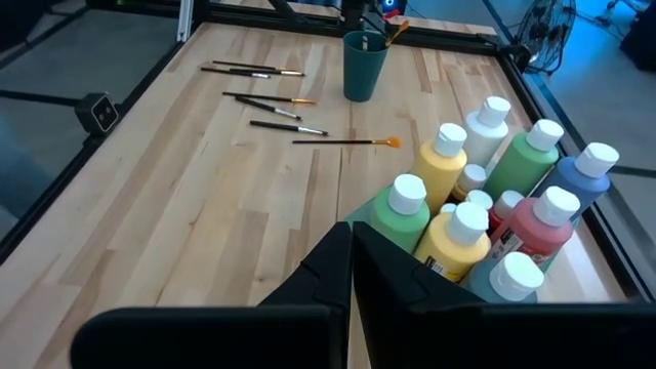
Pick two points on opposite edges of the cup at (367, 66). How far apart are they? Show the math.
Actual span ~ 6.6 cm
Opposite edges: (343, 66), (381, 66)
Span in pixels = 381 - 343 = 38 px
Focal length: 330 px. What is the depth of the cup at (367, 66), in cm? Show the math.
Depth = focal length * actual span / span in pixels = 330 * 6.6 / 38 = 57.3 cm
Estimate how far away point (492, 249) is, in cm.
31.8
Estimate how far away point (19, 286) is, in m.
0.346
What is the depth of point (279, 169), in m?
0.493
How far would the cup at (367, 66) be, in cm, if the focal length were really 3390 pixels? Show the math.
Depth = focal length * actual span / span in pixels = 3390 * 6.6 / 38 = 588.8 cm
